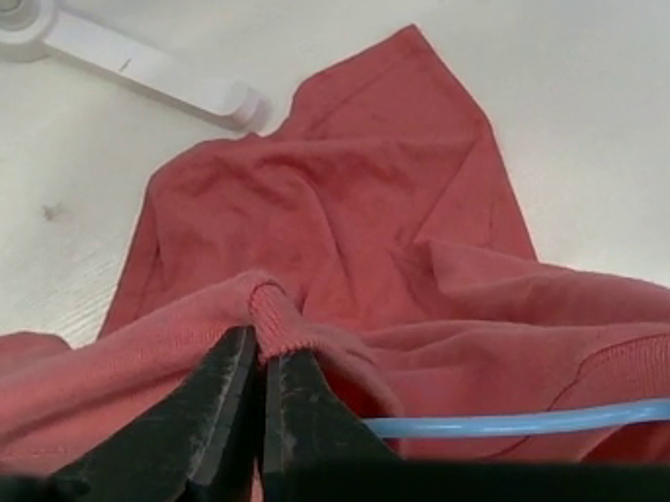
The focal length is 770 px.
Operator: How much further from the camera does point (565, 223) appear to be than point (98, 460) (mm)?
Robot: Around 488 mm deeper.
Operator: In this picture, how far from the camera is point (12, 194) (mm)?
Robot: Approximately 530 mm.
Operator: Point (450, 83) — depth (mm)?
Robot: It's about 579 mm away.
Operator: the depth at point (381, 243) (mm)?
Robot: 529 mm or so.
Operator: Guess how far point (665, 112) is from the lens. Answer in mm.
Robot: Maybe 596 mm.
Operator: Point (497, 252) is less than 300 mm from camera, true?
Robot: no
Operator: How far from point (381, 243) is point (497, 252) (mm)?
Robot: 86 mm or so.
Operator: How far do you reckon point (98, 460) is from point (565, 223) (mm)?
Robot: My estimate is 527 mm.
